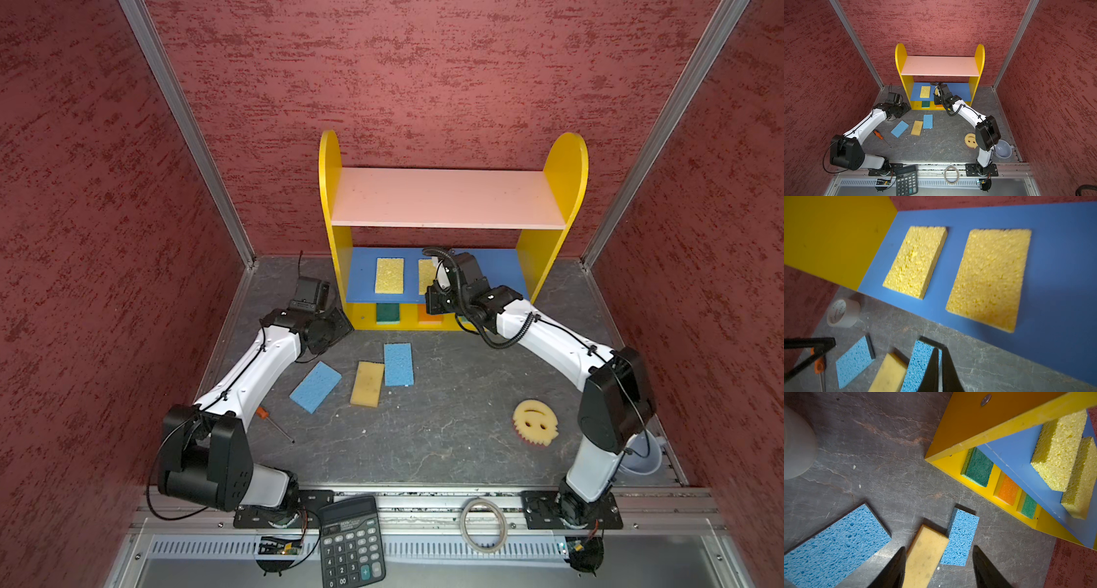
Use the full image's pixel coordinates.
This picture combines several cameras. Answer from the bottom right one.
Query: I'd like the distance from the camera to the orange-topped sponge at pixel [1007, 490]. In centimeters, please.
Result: The depth is 30.2 centimeters.
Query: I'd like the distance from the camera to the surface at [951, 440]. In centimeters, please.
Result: The depth is 13.8 centimeters.
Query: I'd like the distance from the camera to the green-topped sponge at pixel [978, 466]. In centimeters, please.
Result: The depth is 24.9 centimeters.
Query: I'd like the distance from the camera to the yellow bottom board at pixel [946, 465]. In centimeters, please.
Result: The depth is 23.4 centimeters.
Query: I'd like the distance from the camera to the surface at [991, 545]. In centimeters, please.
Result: The depth is 33.9 centimeters.
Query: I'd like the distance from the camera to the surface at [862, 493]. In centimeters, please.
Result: The depth is 18.2 centimeters.
